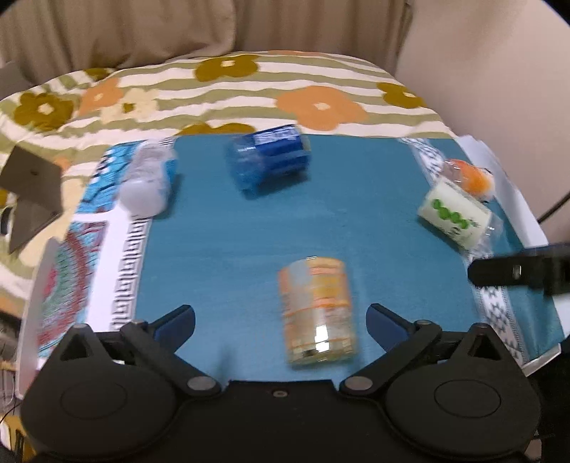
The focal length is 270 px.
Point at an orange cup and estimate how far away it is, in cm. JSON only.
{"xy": [317, 312], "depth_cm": 19.5}
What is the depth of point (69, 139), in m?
0.679
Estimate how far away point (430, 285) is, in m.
0.272
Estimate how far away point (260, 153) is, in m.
0.280
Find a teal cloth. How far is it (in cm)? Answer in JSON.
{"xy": [221, 249], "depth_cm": 28.2}
